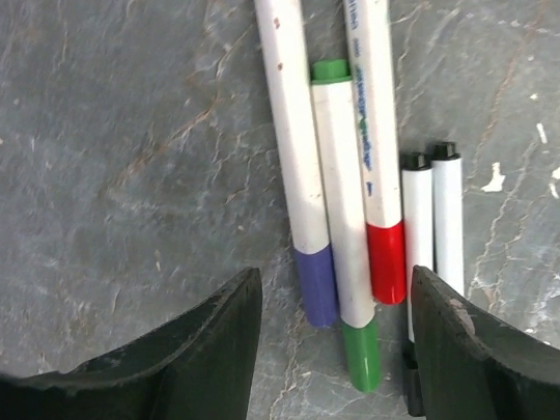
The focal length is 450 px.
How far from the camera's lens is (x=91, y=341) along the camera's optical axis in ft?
0.60

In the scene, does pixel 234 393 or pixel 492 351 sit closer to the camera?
pixel 492 351

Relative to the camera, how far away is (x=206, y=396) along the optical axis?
0.09 metres

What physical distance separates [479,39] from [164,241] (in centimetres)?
12.8

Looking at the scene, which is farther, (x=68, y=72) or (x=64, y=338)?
(x=64, y=338)

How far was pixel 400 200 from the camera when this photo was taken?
0.15 metres

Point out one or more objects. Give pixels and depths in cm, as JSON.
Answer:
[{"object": "green cap", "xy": [363, 354], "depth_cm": 16.5}, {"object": "purple cap", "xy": [316, 286], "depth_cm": 15.8}]

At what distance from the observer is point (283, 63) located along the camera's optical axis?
136 millimetres

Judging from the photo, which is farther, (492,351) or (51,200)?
(51,200)

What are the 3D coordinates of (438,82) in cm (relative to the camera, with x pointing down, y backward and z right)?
(-4.2, -14.4, 5.2)

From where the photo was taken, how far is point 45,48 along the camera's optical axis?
15.1 centimetres

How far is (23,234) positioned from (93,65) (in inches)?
2.60

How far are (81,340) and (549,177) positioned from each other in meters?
0.19

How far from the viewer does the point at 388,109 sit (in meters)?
0.14

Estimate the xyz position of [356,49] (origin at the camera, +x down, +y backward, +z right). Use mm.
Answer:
(-49, -135, 23)

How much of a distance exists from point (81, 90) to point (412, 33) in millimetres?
108

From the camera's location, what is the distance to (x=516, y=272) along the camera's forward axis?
0.530 ft

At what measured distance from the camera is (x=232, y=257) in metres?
0.17
